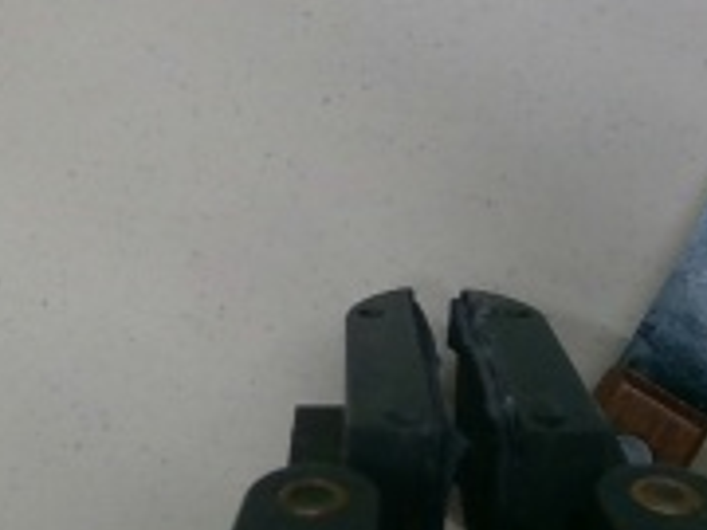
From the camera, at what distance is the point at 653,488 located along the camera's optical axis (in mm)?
71

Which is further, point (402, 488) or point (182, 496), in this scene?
point (182, 496)

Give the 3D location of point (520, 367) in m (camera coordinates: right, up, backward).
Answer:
(0.016, -0.010, -0.082)

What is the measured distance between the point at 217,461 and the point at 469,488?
0.043m

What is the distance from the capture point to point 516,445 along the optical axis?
0.244 ft

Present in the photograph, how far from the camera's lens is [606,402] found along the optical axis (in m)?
0.099

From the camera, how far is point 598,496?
2.76 inches

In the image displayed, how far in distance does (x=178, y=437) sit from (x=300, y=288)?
1.07 inches

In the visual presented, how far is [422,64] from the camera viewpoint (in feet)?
0.400

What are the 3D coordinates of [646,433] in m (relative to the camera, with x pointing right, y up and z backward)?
(0.034, -0.020, -0.098)

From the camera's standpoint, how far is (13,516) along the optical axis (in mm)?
122

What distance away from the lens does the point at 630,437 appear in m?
0.097

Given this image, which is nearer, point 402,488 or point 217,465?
point 402,488

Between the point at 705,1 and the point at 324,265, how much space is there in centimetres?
6.2

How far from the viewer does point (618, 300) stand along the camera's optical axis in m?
0.111

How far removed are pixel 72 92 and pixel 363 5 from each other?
0.046 meters

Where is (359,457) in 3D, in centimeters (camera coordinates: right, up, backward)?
(0.1, -1.7, -7.5)

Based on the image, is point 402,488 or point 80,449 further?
point 80,449

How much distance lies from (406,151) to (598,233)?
0.029m

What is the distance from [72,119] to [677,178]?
0.088m

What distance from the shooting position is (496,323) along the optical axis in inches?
3.53
